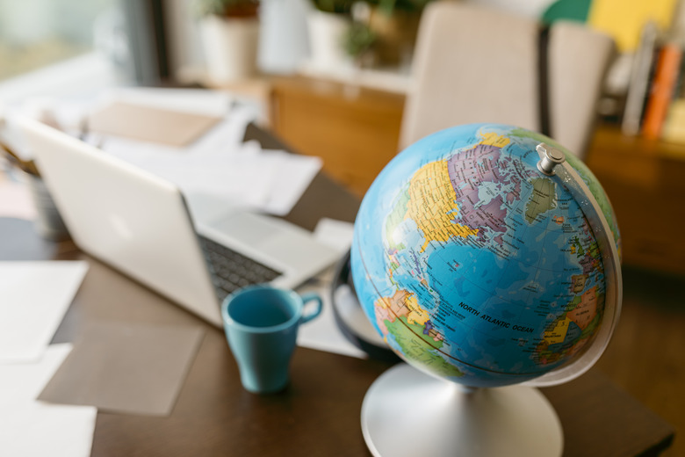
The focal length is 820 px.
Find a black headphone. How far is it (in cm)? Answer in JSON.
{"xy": [356, 315], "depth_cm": 84.1}
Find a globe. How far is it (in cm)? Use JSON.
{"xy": [490, 258], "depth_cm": 62.1}
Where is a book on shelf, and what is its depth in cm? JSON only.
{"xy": [640, 79], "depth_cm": 161.8}
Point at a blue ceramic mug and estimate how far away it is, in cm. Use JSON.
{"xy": [265, 332], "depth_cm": 71.9}
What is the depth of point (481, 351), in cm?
65.0
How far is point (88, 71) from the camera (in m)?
2.033
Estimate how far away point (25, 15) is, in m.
1.748
